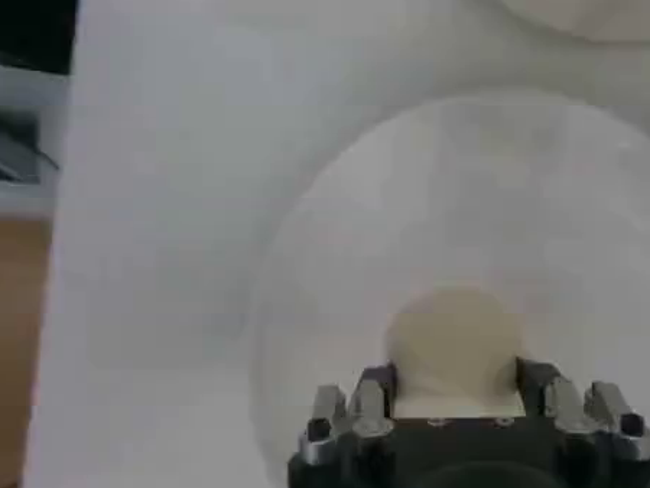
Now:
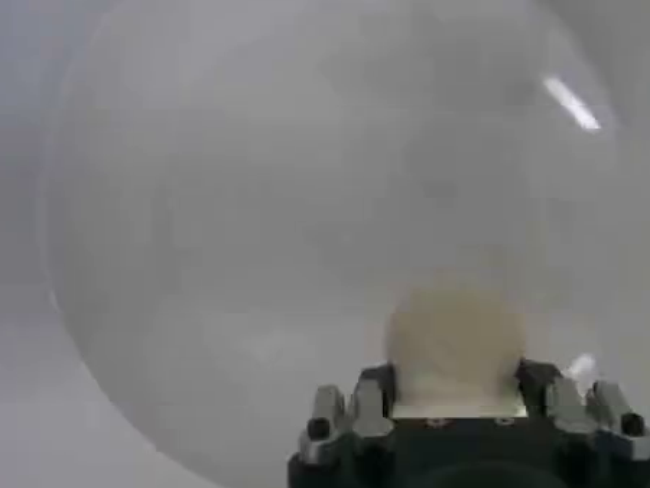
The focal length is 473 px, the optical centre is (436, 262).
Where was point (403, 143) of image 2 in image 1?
[554, 288]
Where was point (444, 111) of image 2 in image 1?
[593, 260]
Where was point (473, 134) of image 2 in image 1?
[617, 282]
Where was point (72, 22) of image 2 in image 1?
[296, 181]
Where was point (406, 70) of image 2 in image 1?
[562, 223]
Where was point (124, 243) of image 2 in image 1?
[314, 366]
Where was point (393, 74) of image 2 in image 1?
[550, 227]
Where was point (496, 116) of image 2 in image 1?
[640, 265]
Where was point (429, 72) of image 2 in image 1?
[583, 225]
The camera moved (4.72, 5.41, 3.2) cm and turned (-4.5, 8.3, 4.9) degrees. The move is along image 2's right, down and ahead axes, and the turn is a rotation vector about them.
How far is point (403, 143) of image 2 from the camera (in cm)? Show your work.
Match in image 1: (554, 288)
Lens distortion: small
With the camera's turn undone = (554, 288) rotated by (4.5, -8.3, -4.9) degrees = (483, 244)
Parallax in y = 244 - 143 = 101 px
Pixels from centre = 244 - 262 = -18 px
Depth = (focal length × move down - pixels from centre × move ahead) / parallax = (473 × 5.41 - (-18) × 3.2) / 101 = (2558.93 - (-57.6)) / 101 = 2616.53 / 101 = 25.9 cm
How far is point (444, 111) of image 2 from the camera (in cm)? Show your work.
Match in image 1: (593, 260)
Lens distortion: small
With the camera's turn undone = (593, 260) rotated by (4.5, -8.3, -4.9) degrees = (518, 213)
Parallax in y = 213 - 111 = 102 px
Pixels from centre = 213 - 262 = -49 px
Depth = (focal length × move down - pixels from centre × move ahead) / parallax = (473 × 5.41 - (-49) × 3.2) / 102 = (2558.93 - (-156.8)) / 102 = 2715.73 / 102 = 26.6 cm
